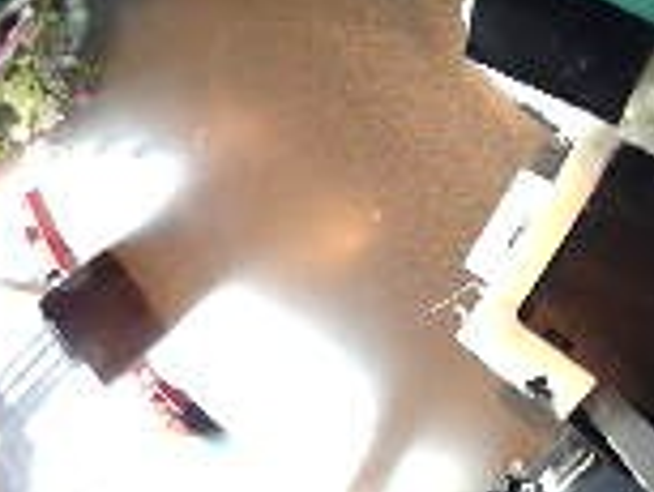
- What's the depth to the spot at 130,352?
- 11.4 in
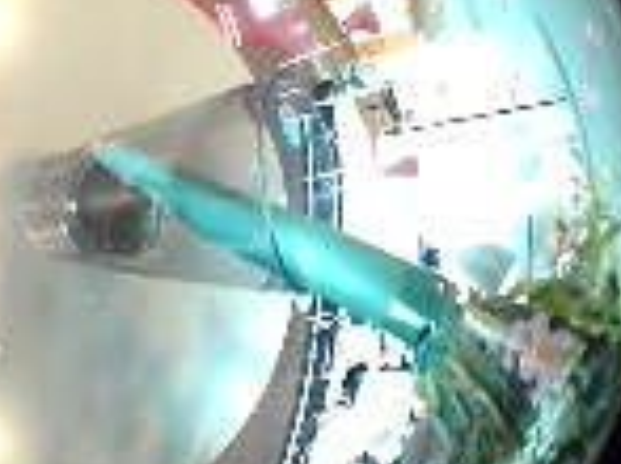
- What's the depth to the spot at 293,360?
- 120.2 in
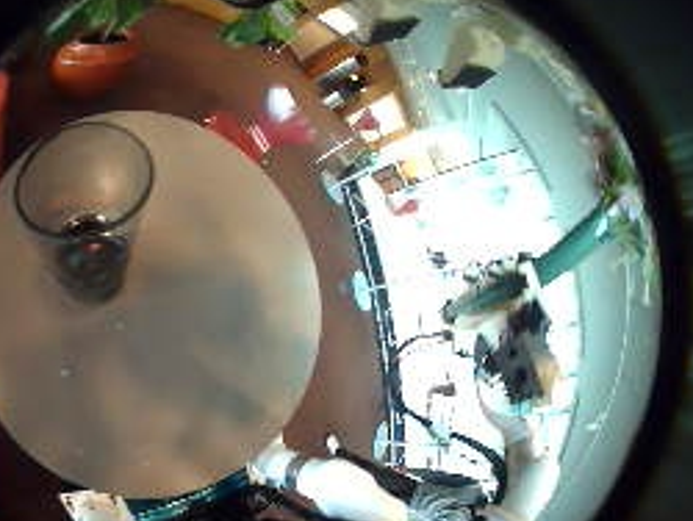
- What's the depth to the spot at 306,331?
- 22.9 in
